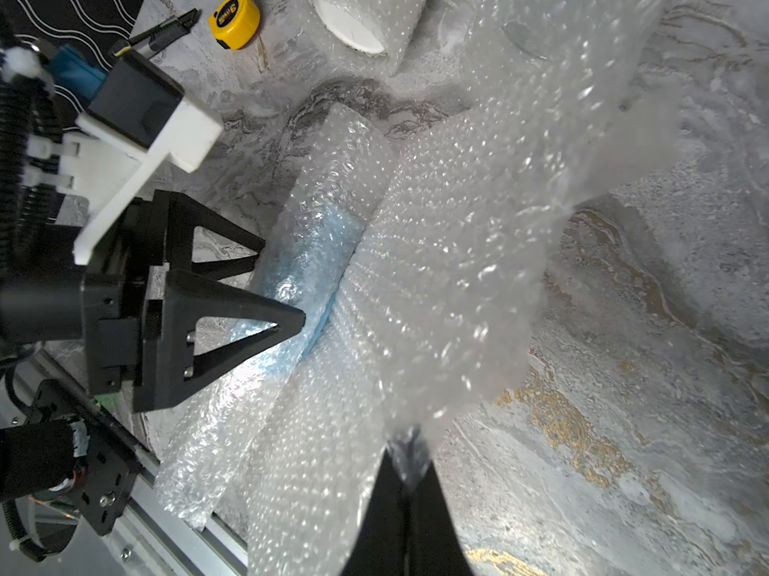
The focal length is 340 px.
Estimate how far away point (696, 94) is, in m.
0.228
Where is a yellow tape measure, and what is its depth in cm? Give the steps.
Pixel: (233, 21)
Edges: (216, 40), (255, 2)
Span in the image = √((255 − 216)² + (40 − 2)²) = 54 px
Physical span ≈ 5.9 cm
Distance from the camera = focal length × physical span ÷ span in the image = 340 × 5.9 ÷ 54 = 37.1 cm
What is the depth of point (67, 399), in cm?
38.1
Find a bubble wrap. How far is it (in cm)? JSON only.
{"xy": [349, 170], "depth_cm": 26.5}
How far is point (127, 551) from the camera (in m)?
0.318
